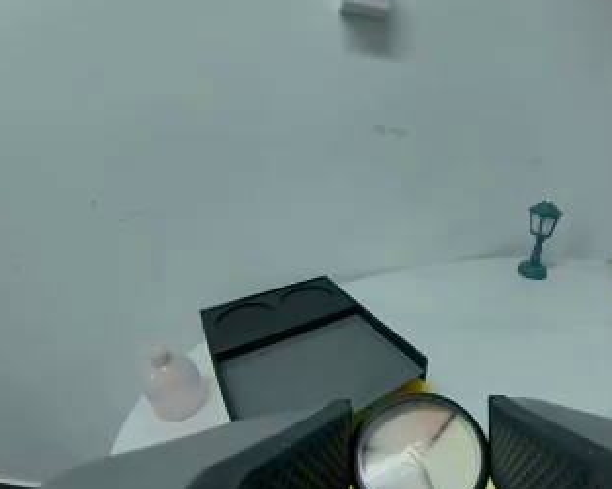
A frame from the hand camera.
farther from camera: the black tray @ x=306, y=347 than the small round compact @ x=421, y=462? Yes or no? yes
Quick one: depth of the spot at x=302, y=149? approx. 56.6 centimetres
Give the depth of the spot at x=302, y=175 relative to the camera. approx. 58.1 centimetres
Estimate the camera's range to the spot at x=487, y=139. approx. 58.3 centimetres
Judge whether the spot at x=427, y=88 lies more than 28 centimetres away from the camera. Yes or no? yes
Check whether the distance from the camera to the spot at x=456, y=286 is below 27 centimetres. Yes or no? no
